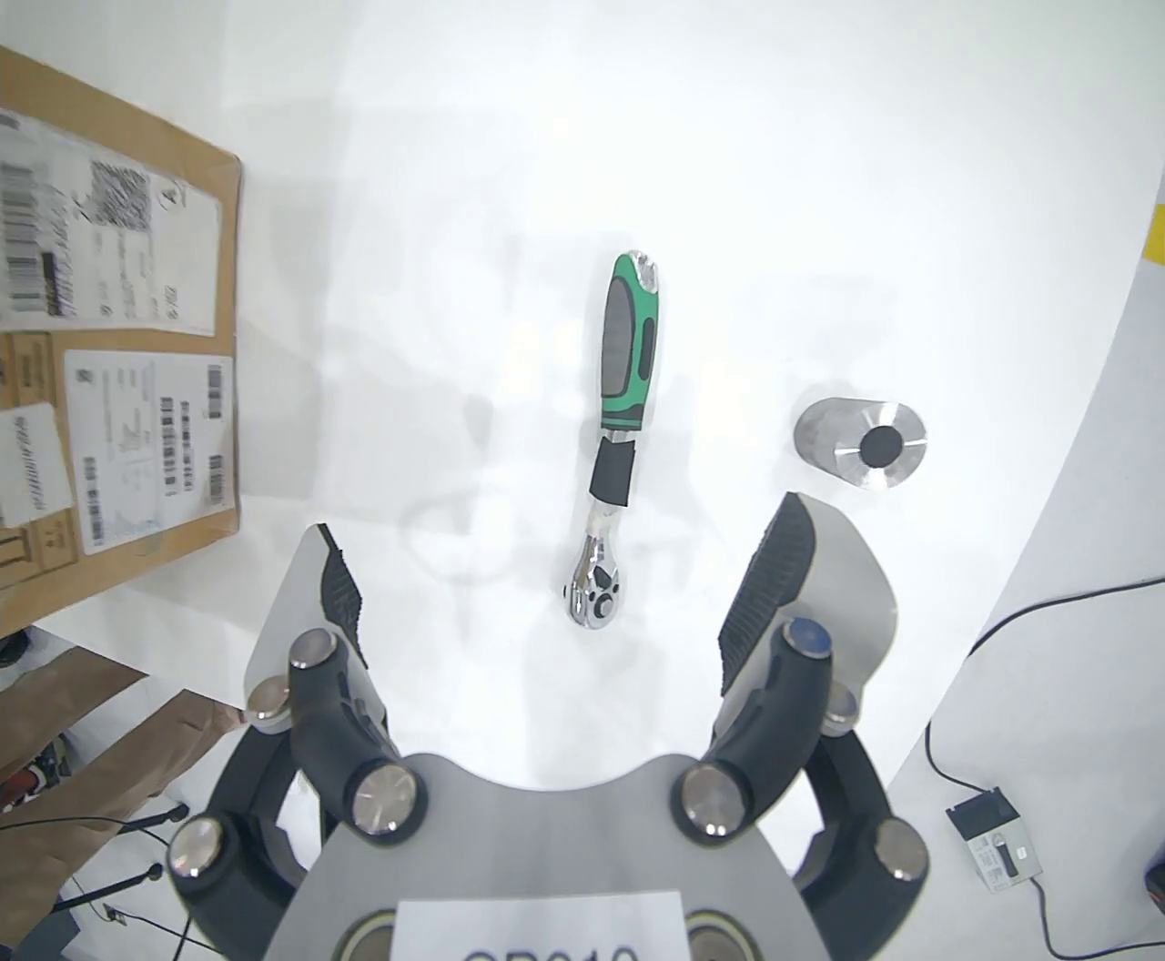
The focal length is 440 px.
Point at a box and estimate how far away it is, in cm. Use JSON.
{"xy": [119, 211], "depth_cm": 18.2}
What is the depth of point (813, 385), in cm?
23.4
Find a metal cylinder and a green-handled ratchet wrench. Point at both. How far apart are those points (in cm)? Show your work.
Metal cylinder: at (871, 445), depth: about 19.3 cm
Green-handled ratchet wrench: at (633, 295), depth: about 21.2 cm
Gap across the image: about 12.8 cm
Depth gap = 21.2 - 19.3 = 1.9 cm
Straight-line distance = sqrt(gap across the image^2 + depth gap^2) = sqrt(12.8^2 + 1.9^2) = 12.9 cm
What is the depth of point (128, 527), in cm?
21.1
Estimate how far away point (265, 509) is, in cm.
29.5
